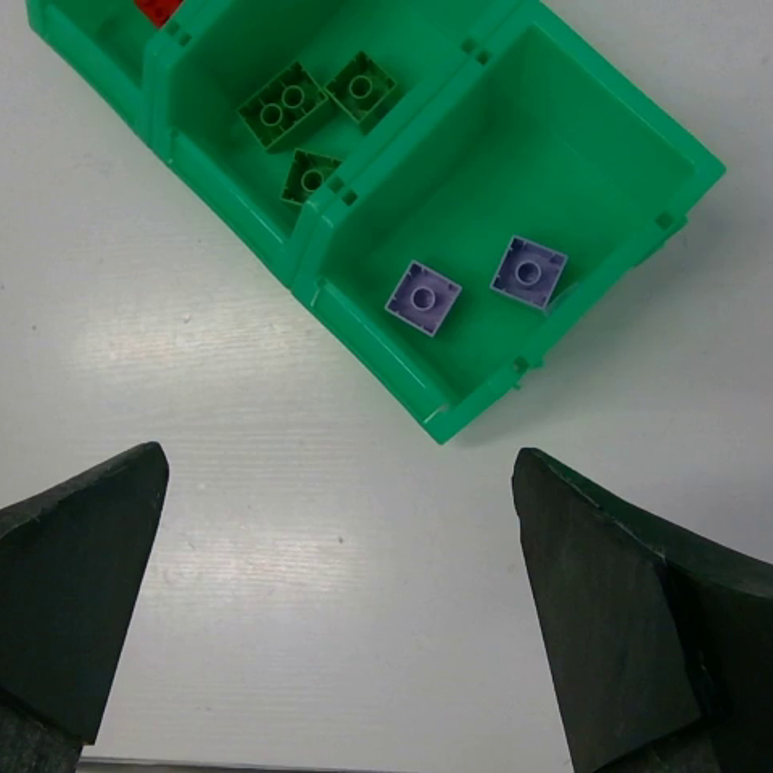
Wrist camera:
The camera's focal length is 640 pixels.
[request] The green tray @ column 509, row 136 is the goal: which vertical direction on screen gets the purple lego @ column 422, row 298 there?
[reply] up
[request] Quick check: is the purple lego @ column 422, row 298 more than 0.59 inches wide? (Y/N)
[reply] Y
